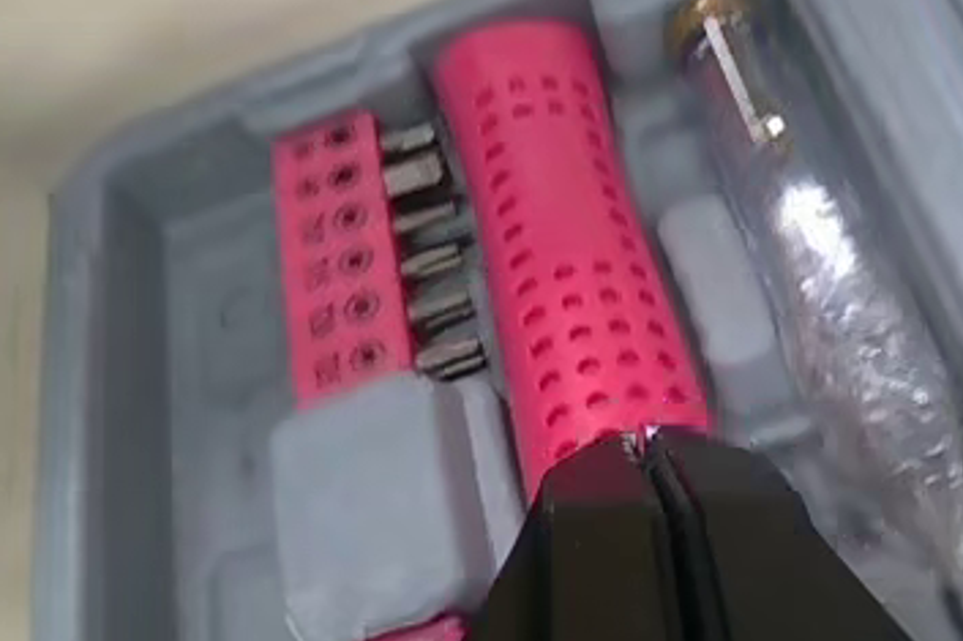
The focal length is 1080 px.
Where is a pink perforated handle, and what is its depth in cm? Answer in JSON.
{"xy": [596, 353], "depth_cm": 12.1}
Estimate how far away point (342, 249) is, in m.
0.142
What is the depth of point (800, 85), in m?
0.140
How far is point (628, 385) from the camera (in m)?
0.119
